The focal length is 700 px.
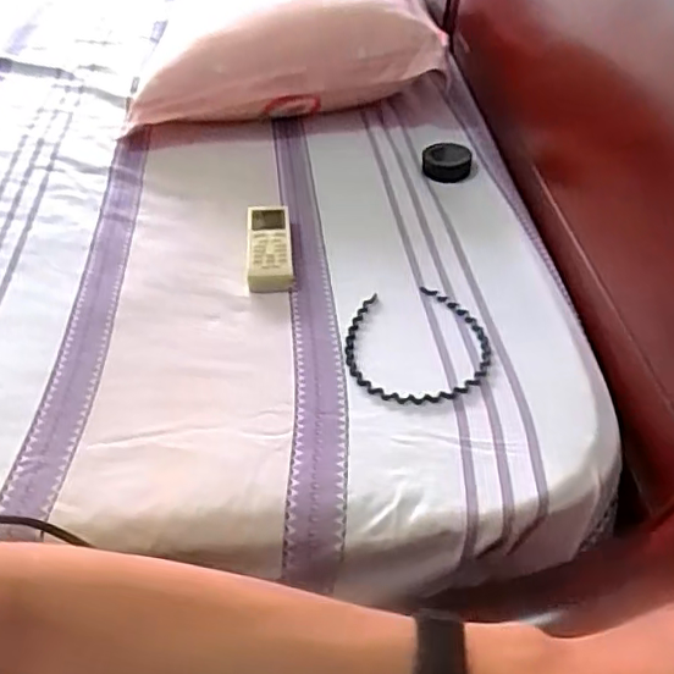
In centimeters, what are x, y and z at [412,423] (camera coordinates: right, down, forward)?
(5.8, 6.6, 54.0)

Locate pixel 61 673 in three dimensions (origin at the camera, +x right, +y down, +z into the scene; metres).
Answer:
(-0.112, 0.137, 0.285)

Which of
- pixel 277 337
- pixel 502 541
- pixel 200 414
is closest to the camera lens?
pixel 502 541

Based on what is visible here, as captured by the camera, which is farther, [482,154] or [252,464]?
[482,154]

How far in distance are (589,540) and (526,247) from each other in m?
0.400

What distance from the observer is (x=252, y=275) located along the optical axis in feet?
2.211

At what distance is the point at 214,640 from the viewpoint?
0.298 metres

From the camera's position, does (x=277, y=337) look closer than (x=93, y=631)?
No

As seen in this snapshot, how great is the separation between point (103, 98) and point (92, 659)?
88.9 cm

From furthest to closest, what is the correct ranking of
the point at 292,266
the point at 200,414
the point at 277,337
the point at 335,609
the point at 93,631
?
the point at 292,266, the point at 277,337, the point at 200,414, the point at 335,609, the point at 93,631

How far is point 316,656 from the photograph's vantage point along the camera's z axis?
0.302m

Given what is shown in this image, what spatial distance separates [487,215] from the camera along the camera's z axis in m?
0.826

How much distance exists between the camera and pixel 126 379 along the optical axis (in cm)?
58.3

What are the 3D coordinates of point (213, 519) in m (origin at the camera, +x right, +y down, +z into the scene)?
(-0.084, 0.124, 0.476)

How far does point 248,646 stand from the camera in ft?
0.986

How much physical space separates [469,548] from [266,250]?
1.137 ft

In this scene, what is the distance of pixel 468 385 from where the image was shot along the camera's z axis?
0.560 metres

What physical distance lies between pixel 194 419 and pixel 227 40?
56.6cm

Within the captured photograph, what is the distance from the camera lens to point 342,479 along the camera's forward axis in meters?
0.502

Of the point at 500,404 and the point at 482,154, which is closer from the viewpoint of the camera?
the point at 500,404

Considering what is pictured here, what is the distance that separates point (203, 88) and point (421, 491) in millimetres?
647

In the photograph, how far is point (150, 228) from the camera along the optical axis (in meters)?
0.776

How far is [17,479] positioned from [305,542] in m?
0.217
